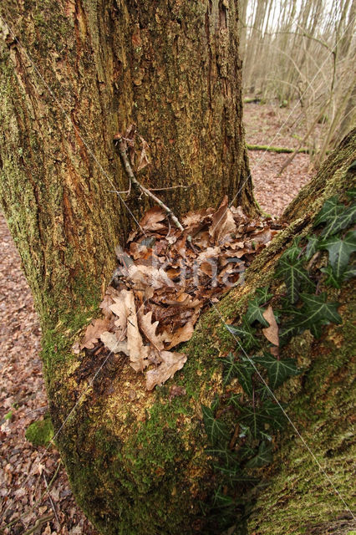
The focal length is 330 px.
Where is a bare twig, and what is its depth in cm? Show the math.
Location: (139, 185)
Edges: (117, 140), (182, 231)
Span in the image = √((182 - 117)² + (231 - 140)²) = 112 px
Real span ≈ 20.8 cm
Depth = focal length · real span / span in the image = 330 · 20.8 / 112 = 61.3 cm
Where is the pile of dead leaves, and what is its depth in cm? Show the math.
Location: (172, 284)
Edges: (110, 351), (241, 209)
Span in the image = √((241 - 110)² + (351 - 209)²) = 193 px
Real span ≈ 35.6 cm
Depth = focal length · real span / span in the image = 330 · 35.6 / 193 = 60.9 cm
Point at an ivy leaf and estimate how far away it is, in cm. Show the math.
Location: (312, 316)
Edges: (280, 334), (338, 303)
Span in the image = √((338 - 280)² + (334 - 303)²) = 66 px
Real span ≈ 7.4 cm
Depth = focal length · real span / span in the image = 330 · 7.4 / 66 = 37.0 cm
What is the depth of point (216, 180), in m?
0.73
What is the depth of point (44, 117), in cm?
48.9
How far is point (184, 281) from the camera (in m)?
0.62
